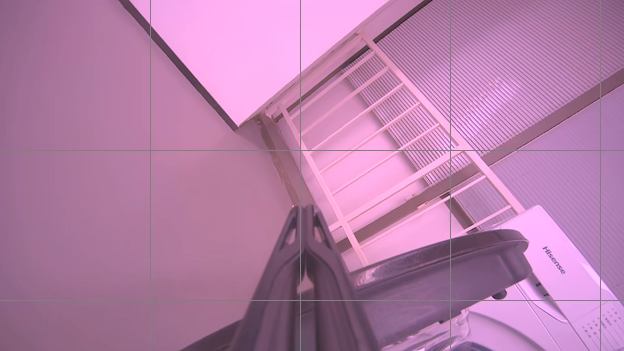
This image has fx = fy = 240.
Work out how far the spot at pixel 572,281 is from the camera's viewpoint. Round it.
approx. 37 centimetres
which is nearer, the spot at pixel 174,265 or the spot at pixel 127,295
the spot at pixel 127,295
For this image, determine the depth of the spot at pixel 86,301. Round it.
approx. 44 centimetres
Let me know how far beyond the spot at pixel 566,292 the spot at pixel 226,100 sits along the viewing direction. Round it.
approx. 97 centimetres
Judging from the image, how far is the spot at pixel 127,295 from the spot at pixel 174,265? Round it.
approx. 13 centimetres
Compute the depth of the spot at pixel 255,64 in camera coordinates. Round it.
approx. 127 centimetres
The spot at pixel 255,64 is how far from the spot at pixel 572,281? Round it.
approx. 138 centimetres
